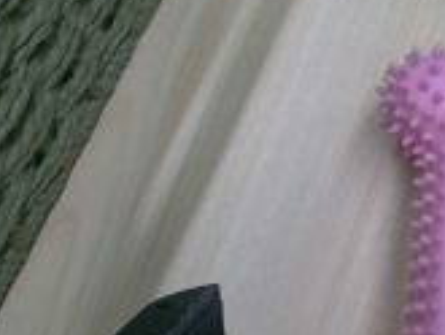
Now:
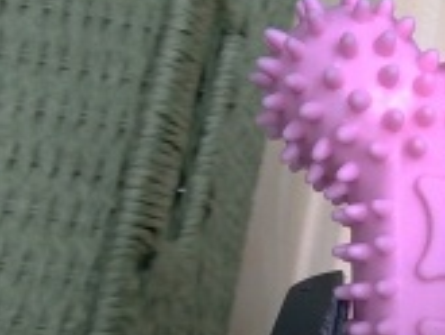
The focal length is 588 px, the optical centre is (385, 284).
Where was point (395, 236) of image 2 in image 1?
moved
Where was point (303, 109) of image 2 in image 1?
moved
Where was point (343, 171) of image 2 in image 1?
moved
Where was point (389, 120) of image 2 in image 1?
moved
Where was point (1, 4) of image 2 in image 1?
out of view
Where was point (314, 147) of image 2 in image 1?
moved
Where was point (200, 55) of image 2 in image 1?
out of view
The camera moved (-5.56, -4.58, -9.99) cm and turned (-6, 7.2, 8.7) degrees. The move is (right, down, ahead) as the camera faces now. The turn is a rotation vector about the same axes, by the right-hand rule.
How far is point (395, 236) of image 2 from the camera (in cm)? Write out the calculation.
Match in image 1: it moved, so can't triangulate
Depth by eye ≈ 7.3 cm
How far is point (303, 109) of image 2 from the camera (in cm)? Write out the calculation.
Match in image 1: it moved, so can't triangulate
Depth by eye ≈ 7.3 cm
